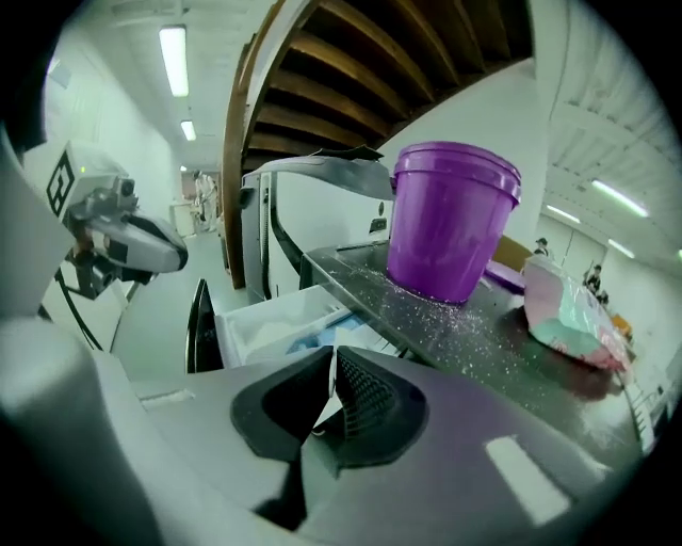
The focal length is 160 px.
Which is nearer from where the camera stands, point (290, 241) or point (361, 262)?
point (361, 262)

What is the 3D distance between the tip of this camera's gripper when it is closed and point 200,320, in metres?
0.124

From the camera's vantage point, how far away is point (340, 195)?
17.24 inches

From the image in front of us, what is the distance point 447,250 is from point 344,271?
0.126 meters

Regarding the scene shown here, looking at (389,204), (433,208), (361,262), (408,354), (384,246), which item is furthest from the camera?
(389,204)

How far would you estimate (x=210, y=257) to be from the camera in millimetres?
2091

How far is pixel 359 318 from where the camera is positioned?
0.198m

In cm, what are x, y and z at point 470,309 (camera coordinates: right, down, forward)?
(15.9, 5.0, 16.0)

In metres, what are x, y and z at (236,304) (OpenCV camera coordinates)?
(-0.936, 0.328, 1.303)

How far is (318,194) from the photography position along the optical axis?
1.451 feet

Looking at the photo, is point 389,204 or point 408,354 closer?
point 408,354

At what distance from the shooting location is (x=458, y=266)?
15.2 cm

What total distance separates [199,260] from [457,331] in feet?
9.380

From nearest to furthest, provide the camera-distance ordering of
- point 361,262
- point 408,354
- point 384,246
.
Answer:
point 408,354 → point 361,262 → point 384,246

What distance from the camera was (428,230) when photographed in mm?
160

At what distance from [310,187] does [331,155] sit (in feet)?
0.693

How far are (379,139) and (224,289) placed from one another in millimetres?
2241

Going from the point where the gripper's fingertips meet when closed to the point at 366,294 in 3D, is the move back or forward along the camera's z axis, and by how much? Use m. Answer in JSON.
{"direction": "forward", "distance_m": 0.062}

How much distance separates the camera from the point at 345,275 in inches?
8.00

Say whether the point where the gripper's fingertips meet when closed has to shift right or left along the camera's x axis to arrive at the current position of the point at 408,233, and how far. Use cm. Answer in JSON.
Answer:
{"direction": "right", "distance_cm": 9.1}

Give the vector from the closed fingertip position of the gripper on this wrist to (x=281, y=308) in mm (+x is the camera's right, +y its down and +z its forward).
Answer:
(-72, 2, 105)

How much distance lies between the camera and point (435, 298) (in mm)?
176

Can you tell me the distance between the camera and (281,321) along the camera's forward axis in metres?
0.201

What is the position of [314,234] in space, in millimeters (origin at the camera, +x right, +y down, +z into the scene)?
(-74, -106, 488)

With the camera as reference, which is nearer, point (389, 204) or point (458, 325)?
point (458, 325)

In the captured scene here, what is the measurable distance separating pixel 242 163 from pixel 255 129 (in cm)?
31.7

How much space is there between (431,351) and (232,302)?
163.6 centimetres
